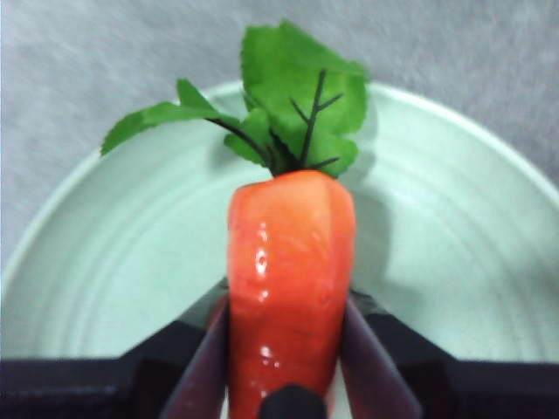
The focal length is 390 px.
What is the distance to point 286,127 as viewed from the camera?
125mm

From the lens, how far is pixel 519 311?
125 millimetres

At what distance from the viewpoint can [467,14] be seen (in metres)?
0.16

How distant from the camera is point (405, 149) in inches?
5.40

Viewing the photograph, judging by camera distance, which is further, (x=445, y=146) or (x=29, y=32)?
(x=29, y=32)

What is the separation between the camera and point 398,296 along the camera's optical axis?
13.4 cm

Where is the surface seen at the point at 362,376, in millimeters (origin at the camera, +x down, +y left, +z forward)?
(42, -19, 97)

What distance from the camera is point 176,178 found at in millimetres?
165

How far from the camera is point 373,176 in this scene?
14.7cm

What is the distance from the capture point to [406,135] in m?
0.13

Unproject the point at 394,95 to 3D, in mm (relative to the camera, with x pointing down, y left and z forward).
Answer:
(-37, -35, 129)

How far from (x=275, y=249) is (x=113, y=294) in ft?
0.30

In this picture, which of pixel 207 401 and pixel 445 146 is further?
pixel 445 146

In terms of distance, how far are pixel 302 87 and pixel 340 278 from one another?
2.46 inches

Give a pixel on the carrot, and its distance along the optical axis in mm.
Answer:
(290, 288), 97 mm

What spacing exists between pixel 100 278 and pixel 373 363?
0.379 ft

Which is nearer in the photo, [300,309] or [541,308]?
[300,309]
